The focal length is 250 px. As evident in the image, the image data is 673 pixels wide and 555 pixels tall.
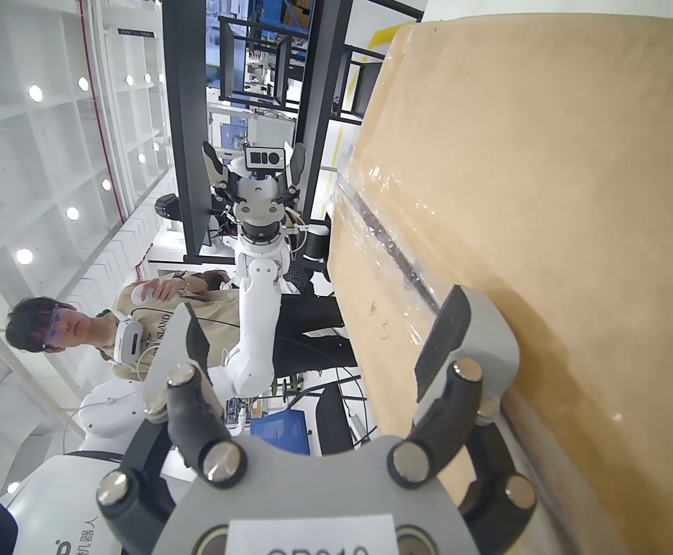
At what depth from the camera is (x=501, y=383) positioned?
75 millimetres

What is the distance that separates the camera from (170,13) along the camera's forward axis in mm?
439

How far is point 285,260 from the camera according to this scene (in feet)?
1.616

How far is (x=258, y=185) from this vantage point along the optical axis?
355 mm

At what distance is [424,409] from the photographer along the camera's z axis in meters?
0.070

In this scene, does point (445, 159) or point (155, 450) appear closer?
point (155, 450)

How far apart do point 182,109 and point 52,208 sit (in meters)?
4.678

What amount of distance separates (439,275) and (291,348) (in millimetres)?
794

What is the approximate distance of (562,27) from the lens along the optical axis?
7.6 cm

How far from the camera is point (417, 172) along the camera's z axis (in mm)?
154

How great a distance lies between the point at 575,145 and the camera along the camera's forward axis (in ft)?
0.246

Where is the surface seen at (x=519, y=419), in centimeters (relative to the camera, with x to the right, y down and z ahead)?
(6.8, 5.2, 8.9)

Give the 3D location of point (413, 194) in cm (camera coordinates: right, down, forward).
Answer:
(5.1, -5.0, 15.7)

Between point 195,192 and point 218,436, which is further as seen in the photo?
point 195,192

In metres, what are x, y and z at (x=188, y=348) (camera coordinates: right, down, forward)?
(-0.049, 0.026, 0.087)

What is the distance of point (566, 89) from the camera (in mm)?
77

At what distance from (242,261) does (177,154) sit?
0.342m

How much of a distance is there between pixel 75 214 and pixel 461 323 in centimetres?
555.9

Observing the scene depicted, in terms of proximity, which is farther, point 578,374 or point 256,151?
point 256,151

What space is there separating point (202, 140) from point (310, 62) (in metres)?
0.408

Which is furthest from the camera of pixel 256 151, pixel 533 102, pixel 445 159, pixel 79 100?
pixel 79 100

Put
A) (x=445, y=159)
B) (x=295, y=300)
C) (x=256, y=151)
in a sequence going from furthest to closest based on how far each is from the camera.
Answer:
(x=295, y=300) > (x=256, y=151) > (x=445, y=159)

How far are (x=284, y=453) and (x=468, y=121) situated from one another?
15.1cm
